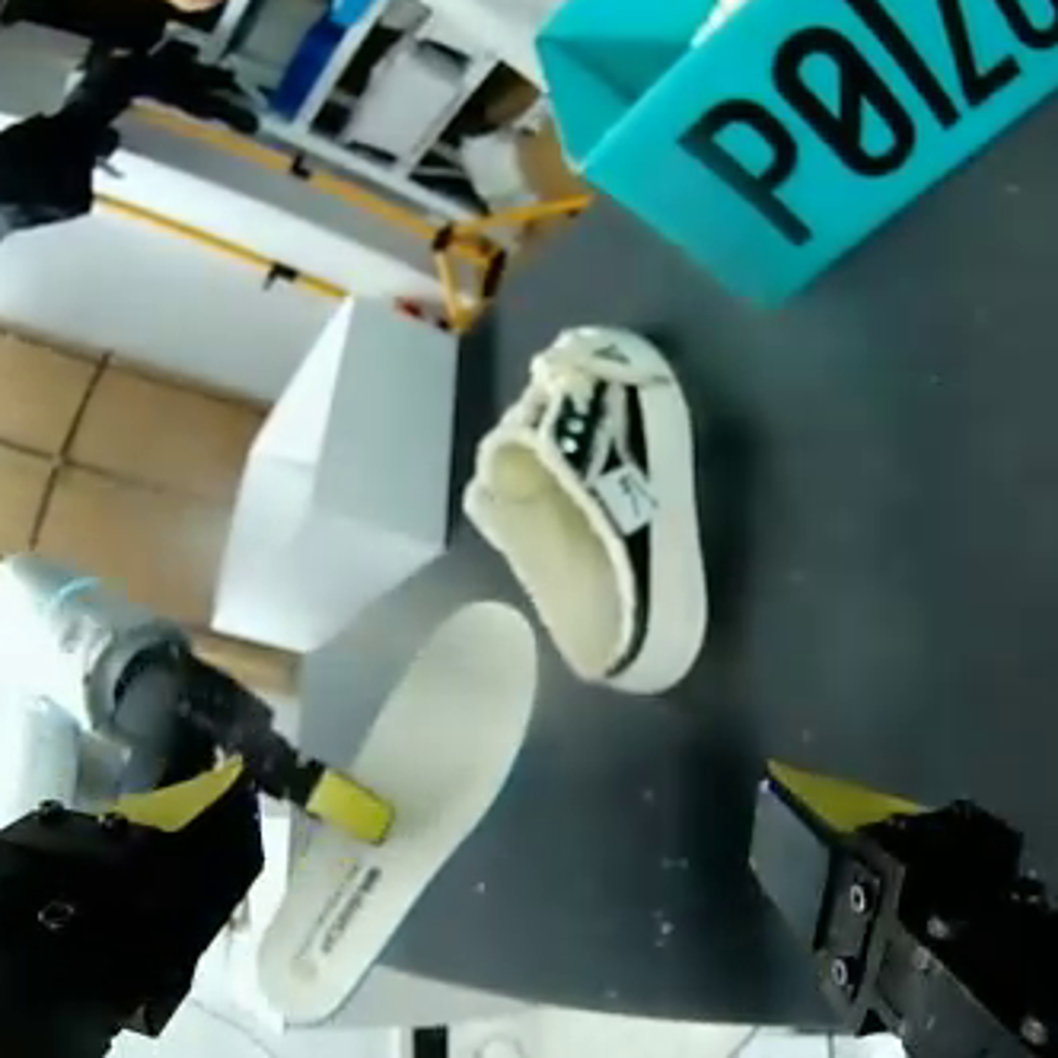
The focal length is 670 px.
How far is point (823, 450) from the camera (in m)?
0.32
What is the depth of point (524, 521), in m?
0.39
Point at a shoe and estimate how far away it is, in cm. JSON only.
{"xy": [584, 473], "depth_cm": 35.5}
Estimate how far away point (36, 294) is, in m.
1.62
